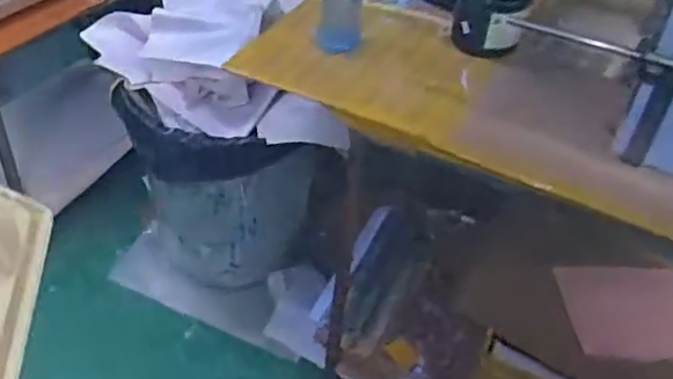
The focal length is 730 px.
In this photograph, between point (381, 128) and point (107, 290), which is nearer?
point (381, 128)

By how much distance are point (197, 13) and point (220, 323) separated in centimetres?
77.1

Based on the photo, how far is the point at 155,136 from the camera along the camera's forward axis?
1.487 metres

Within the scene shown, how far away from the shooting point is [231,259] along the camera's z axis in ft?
5.812

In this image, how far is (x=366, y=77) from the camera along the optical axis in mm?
1241

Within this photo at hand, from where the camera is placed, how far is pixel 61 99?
1.874m

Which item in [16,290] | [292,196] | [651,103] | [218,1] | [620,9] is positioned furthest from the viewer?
[292,196]

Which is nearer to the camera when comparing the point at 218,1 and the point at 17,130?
the point at 218,1

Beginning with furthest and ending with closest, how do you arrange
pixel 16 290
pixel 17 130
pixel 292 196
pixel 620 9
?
pixel 17 130
pixel 292 196
pixel 620 9
pixel 16 290

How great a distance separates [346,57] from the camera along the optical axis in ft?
4.141

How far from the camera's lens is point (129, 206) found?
182.7 cm

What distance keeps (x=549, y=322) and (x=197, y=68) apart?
0.843 meters

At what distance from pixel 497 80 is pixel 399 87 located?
0.500 feet

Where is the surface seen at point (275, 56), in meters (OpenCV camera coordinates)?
(-0.110, -0.238, 1.291)

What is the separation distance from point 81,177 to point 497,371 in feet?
3.527

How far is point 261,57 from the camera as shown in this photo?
1.294 m

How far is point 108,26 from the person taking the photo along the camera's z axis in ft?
5.262

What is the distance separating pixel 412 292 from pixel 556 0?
0.663 m

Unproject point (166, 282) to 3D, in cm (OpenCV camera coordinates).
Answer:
(-43.5, 23.8, 183.7)

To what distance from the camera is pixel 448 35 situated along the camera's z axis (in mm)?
1283

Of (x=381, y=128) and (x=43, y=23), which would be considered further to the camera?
(x=43, y=23)

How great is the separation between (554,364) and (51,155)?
4.263 feet

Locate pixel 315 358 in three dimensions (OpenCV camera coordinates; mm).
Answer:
(-53, 390, 1729)
